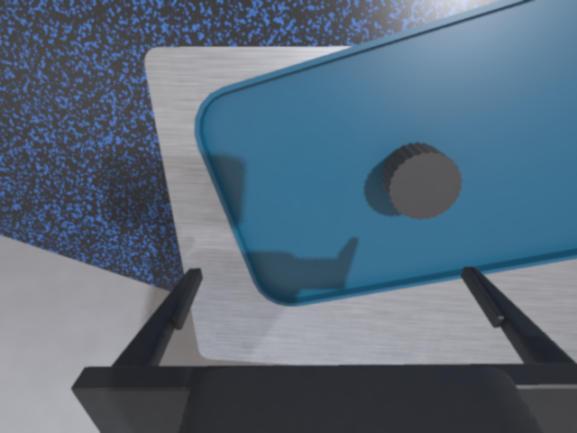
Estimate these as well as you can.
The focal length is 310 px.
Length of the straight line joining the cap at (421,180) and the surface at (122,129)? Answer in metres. Approximately 0.185 metres.
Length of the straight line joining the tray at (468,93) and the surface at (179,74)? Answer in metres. Approximately 0.164 metres.
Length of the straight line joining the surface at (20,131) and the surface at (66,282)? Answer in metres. Approximately 0.560 metres.
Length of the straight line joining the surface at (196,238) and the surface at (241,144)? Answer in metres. Approximately 0.080 metres.
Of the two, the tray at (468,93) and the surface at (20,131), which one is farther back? The surface at (20,131).
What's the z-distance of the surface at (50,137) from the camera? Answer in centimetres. Approximately 21.3 centimetres.
